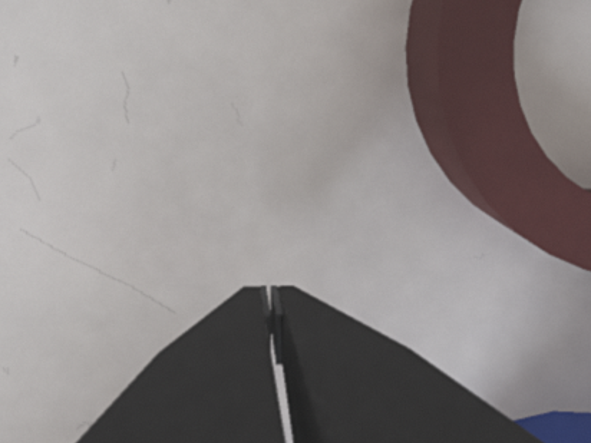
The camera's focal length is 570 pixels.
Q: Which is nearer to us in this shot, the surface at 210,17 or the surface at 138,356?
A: the surface at 210,17
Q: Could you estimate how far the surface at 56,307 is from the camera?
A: 15.5 centimeters
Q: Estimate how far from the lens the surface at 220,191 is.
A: 15.0 centimeters
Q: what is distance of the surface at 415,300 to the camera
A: 16.4 centimeters
